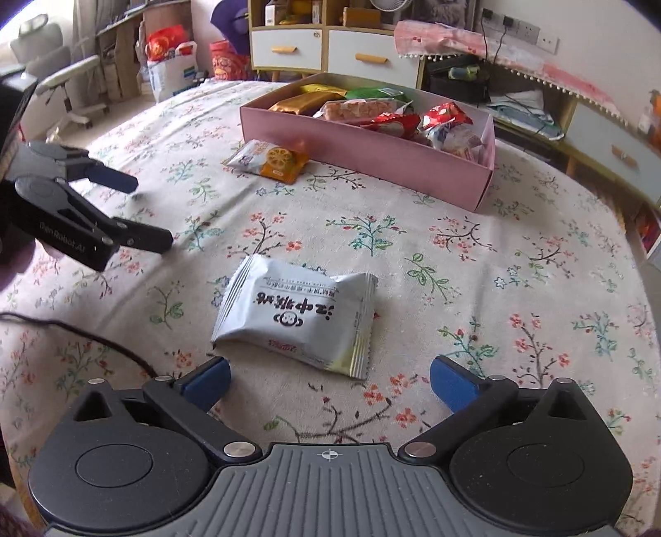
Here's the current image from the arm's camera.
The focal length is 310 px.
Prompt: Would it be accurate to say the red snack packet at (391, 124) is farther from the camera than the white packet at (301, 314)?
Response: Yes.

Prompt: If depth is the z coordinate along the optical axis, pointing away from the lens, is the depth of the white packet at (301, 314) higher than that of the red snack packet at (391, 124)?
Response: No.

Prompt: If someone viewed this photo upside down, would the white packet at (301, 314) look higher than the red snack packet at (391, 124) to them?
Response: Yes.

